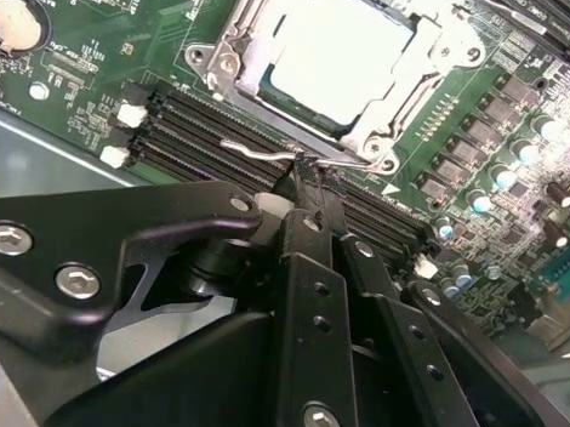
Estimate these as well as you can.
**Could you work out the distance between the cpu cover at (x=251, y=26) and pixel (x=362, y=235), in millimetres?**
109 millimetres

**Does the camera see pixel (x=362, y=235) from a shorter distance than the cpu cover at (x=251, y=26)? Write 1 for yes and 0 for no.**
0

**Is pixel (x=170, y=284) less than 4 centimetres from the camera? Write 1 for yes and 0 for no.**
0

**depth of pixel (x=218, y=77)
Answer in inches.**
7.6 inches

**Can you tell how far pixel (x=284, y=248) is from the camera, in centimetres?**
10.6 centimetres

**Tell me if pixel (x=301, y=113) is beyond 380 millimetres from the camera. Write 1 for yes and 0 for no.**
0

